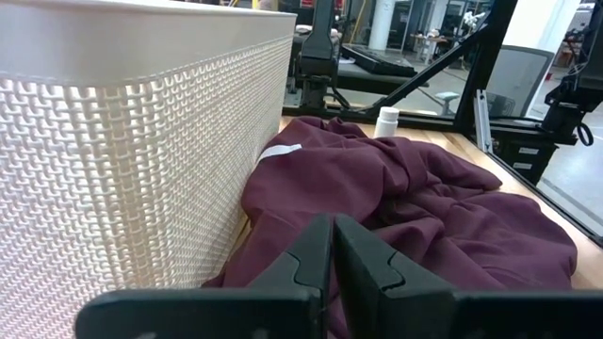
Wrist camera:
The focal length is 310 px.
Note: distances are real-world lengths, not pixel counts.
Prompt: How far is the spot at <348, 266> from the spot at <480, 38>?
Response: I get 724 millimetres.

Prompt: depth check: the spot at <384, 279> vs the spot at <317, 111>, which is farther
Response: The spot at <317, 111> is deeper.

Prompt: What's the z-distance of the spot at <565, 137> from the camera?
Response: The spot at <565, 137> sits about 735 millimetres away.

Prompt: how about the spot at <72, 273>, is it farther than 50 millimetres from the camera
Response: yes

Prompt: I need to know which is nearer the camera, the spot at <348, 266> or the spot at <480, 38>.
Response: The nearer one is the spot at <348, 266>.

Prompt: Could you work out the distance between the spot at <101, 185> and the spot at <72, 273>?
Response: Just about 39 millimetres.

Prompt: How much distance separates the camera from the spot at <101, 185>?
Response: That's 81 millimetres.

